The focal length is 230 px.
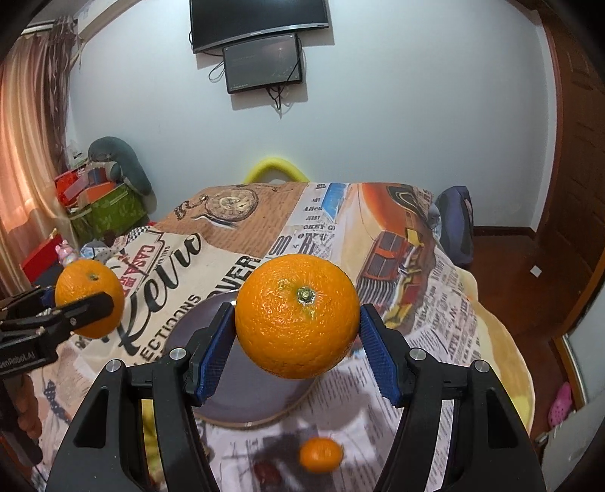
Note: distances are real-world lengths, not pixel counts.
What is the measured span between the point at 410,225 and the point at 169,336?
0.45 metres

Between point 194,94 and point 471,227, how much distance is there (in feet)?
5.82

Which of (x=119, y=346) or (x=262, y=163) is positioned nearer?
(x=119, y=346)

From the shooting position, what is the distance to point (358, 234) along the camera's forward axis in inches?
16.07

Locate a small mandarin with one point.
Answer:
(321, 454)

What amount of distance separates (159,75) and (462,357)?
1754 mm

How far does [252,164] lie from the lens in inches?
50.22

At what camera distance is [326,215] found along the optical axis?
47.7 centimetres

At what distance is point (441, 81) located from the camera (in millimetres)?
845

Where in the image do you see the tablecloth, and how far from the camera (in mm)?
(416, 341), 241 mm

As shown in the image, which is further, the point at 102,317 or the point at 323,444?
the point at 323,444

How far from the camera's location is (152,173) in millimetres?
1329

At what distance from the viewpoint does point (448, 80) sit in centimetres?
83.0

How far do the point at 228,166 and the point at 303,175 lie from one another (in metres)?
0.45

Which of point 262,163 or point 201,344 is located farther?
point 262,163

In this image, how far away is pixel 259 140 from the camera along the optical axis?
1.19 m

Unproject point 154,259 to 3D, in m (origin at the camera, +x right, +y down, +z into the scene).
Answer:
(-0.291, 0.018, 0.422)

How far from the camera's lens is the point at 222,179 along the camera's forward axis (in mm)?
1342

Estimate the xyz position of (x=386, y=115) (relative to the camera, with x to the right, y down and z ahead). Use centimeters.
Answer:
(48.8, -72.4, 103.2)

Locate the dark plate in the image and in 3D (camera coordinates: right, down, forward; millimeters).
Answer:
[244, 392], at (-54, 150, 211)
